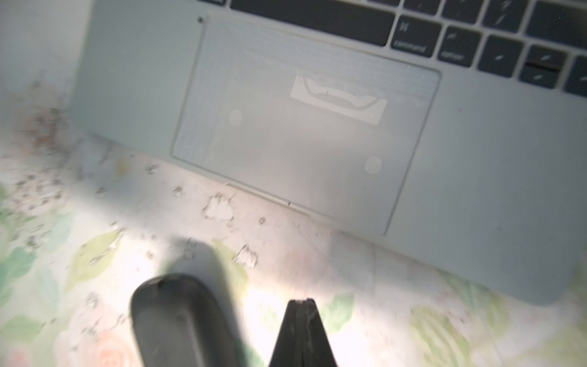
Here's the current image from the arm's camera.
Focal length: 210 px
Input: If the robot pushed the laptop sideways toward the trackpad, would it push to the right or left, as seen by the camera?
Output: left
Input: If the wrist rolled 180 degrees so the camera is upside down, would the laptop show up to the right or left of the trackpad?
Output: left
